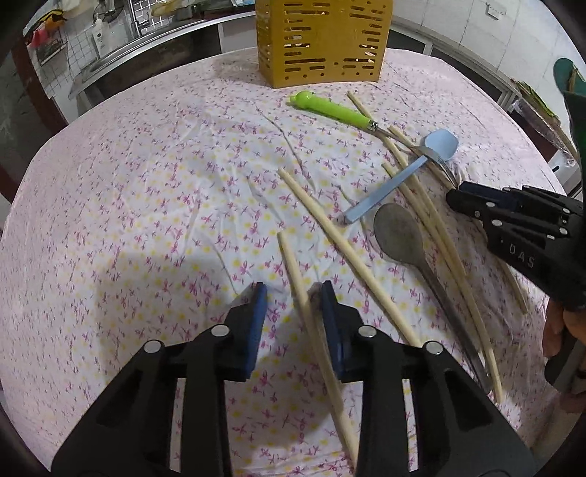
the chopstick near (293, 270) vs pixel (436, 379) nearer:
pixel (436, 379)
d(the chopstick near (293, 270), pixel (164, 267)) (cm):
8.2
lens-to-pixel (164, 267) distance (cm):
12.7
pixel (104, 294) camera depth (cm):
11.5
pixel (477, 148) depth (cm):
19.1
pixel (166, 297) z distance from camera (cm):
11.8
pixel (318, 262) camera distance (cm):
13.1
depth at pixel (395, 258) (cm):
12.8
